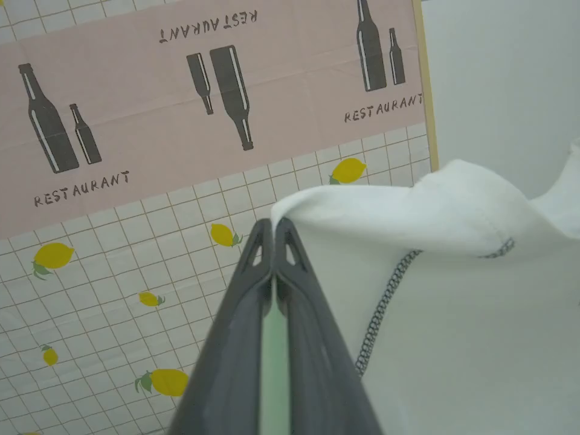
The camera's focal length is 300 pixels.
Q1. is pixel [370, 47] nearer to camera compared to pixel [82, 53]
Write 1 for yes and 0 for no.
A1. 0

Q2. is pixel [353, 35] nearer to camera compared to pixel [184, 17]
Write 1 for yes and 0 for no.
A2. 0

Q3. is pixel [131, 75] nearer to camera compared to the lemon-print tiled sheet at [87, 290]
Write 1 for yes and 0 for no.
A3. 1

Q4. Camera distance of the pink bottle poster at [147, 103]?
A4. 48.8 cm

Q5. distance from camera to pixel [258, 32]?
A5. 50.6 cm

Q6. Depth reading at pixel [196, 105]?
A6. 51.0 cm

